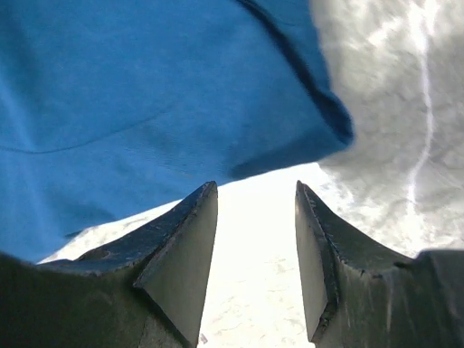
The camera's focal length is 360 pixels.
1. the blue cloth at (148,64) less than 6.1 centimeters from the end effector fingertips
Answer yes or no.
no
